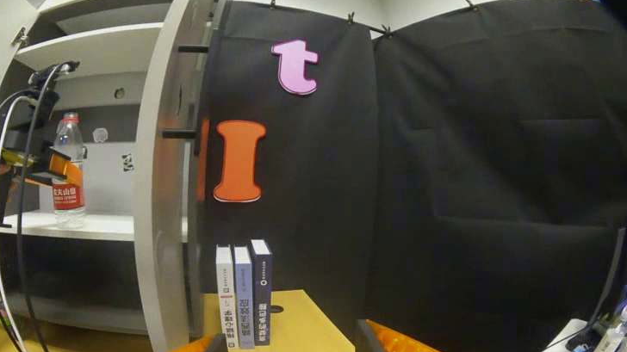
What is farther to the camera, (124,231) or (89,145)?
(89,145)

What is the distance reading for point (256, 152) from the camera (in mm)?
945

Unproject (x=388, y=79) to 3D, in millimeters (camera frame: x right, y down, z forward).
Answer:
(346, -502, 1148)

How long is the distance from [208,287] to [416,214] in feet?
2.807

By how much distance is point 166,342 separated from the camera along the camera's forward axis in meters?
0.178

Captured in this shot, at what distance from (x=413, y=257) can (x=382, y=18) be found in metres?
1.387

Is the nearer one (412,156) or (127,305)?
(127,305)

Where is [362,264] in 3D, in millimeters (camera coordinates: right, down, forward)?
(218, 425, 1114)

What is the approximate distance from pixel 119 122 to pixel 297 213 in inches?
27.88

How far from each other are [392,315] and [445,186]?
665 mm

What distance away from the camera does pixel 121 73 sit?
63.0 cm

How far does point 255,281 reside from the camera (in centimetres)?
56.9

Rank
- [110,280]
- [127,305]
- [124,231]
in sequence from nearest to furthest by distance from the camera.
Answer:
[124,231] < [127,305] < [110,280]

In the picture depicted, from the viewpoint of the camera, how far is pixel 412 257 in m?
1.014

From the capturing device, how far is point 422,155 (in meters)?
1.036

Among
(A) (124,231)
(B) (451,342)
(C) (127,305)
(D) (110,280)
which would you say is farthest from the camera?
(B) (451,342)

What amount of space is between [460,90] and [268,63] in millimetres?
740

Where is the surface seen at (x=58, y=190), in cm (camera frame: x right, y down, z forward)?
(-44.7, 0.6, 33.1)

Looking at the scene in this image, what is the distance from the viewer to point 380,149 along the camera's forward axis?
3.873ft

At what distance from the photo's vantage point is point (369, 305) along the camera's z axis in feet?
3.673

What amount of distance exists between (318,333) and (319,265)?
37.7cm

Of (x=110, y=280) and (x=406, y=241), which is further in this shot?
(x=406, y=241)

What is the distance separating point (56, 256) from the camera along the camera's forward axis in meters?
0.520
